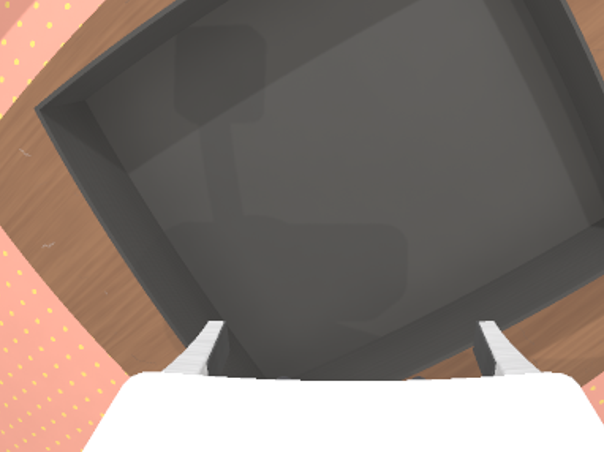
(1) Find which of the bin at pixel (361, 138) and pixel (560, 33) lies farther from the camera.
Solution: bin at pixel (361, 138)
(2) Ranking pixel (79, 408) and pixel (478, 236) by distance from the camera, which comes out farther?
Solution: pixel (79, 408)
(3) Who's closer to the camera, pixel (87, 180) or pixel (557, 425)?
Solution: pixel (557, 425)
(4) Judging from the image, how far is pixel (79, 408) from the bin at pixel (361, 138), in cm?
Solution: 29.6
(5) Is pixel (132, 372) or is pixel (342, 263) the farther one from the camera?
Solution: pixel (132, 372)
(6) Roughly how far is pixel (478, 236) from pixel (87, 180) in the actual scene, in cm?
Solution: 21.7
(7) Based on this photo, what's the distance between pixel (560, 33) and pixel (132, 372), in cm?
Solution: 34.1
